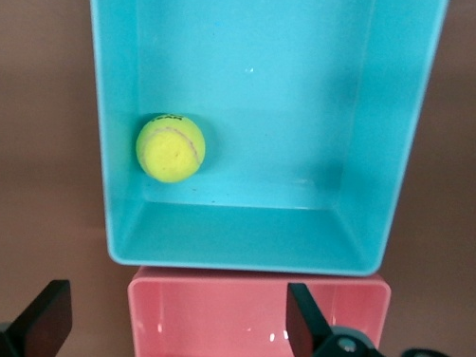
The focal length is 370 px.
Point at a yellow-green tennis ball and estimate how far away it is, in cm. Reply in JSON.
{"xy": [171, 149], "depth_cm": 32.4}
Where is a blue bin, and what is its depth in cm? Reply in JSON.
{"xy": [403, 118], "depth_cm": 27.8}
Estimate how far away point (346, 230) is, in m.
0.36
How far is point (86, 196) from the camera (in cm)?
39.5
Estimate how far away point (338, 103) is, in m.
0.35
